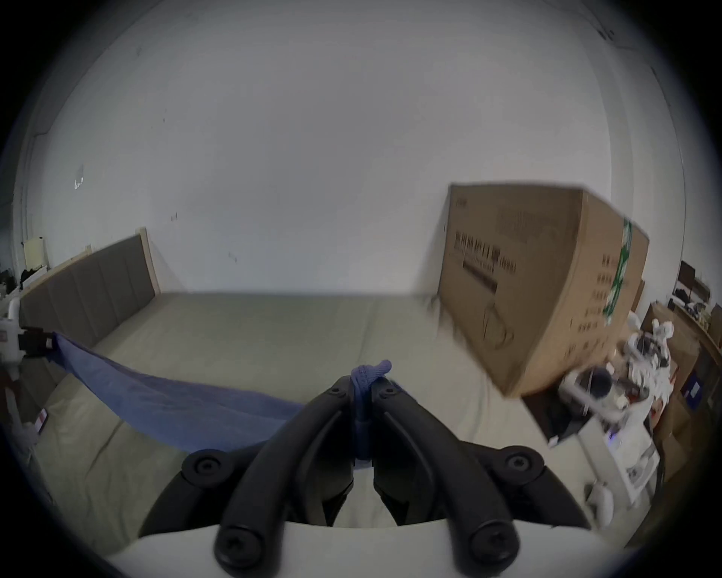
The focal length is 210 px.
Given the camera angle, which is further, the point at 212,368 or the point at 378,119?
the point at 378,119

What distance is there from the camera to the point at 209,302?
79.9 cm

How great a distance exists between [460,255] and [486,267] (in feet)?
0.58

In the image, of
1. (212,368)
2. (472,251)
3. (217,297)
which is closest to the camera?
(212,368)

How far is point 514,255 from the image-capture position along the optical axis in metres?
0.42

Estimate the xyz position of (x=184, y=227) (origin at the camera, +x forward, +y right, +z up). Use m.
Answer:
(0.757, -0.830, 0.290)

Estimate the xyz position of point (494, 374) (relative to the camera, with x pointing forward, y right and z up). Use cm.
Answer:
(46.3, 35.2, -22.4)

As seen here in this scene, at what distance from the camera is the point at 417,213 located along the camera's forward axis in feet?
2.63

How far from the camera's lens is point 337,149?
68.7 cm

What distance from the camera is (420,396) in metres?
0.43

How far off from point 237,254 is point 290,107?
656 millimetres

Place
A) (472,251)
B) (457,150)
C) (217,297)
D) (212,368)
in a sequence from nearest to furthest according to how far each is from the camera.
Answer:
(212,368), (472,251), (457,150), (217,297)

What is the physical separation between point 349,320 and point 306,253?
33.9 centimetres

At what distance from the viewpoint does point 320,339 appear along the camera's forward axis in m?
0.62

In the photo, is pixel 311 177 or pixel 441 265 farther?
pixel 441 265

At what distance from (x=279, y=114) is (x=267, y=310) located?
77.3cm

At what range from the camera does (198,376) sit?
16.70 inches

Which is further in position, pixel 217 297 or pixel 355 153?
pixel 217 297

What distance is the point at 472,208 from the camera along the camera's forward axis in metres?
0.60

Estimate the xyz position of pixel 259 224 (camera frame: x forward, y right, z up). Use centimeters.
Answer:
(79.0, -41.4, 26.5)

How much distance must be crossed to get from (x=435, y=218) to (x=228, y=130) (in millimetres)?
945

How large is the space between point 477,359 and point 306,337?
51.1 cm

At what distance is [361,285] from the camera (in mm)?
921
